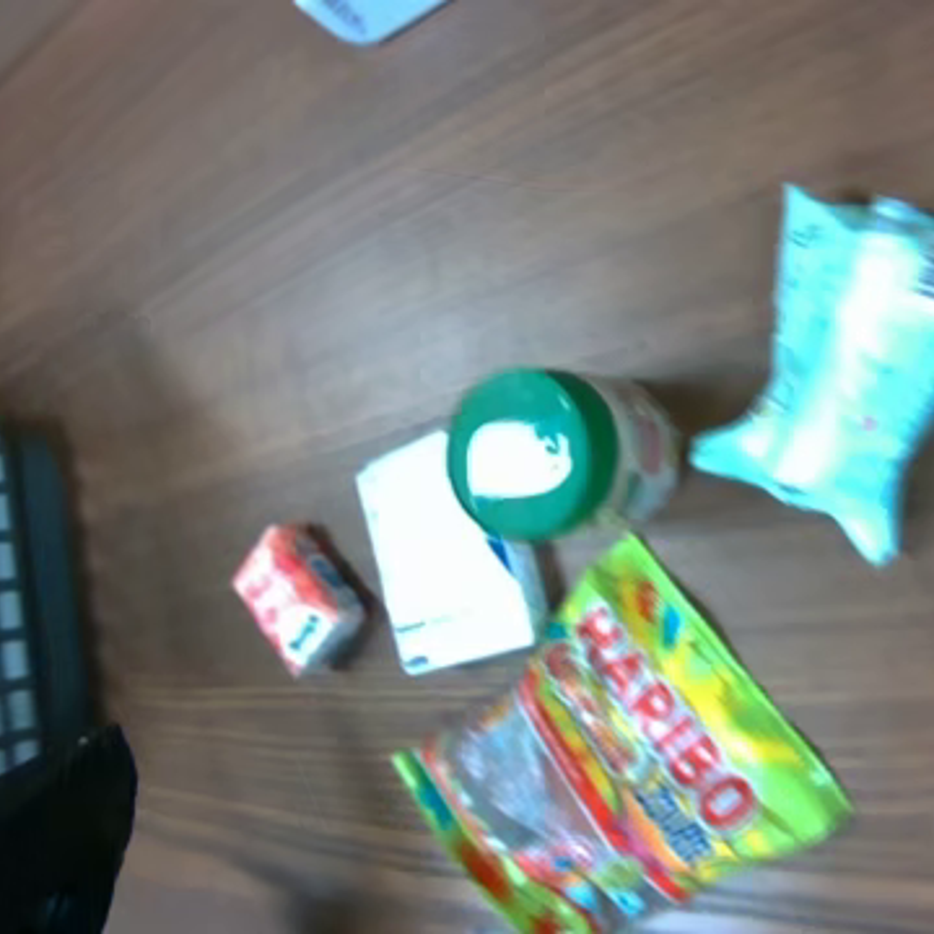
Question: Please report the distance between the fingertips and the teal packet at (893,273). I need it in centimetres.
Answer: 25.1 centimeters

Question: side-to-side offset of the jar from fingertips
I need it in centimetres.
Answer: 0.6 centimeters to the right

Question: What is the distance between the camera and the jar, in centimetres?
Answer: 30.4 centimeters

